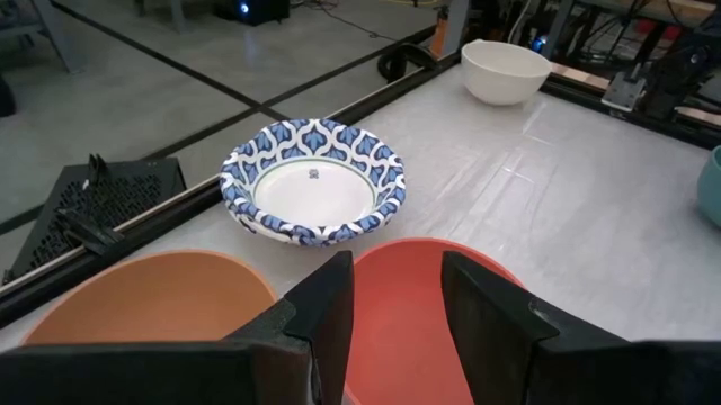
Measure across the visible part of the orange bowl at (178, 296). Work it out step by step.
Real span ≈ 12.6 cm
Opposite edges: (62, 298), (274, 293)
Span in the image = √((274 − 62)² + (298 − 293)²) = 212 px
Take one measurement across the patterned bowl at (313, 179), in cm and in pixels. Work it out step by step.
Real span ≈ 17.0 cm
Opposite edges: (221, 182), (403, 182)
Span in the image = 403 − 221 = 182 px
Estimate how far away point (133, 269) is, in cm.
24.4
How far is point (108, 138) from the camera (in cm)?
161.3
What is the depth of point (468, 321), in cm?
8.5
